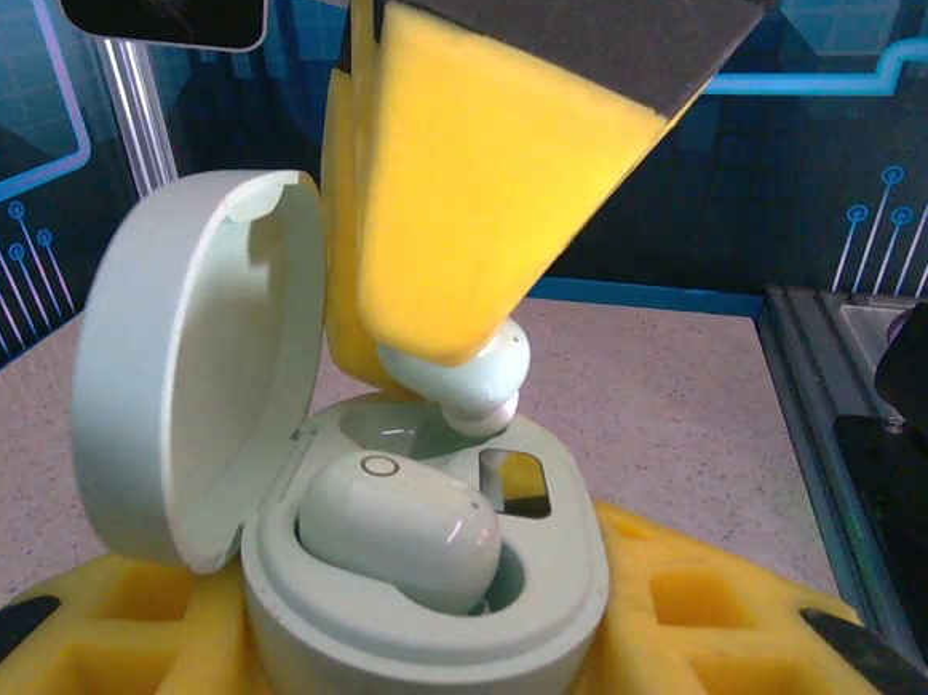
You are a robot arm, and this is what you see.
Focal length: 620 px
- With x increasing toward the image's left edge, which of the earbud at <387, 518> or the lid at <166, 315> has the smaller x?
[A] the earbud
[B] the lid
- A
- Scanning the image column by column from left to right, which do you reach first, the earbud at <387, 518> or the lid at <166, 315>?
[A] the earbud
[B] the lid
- B
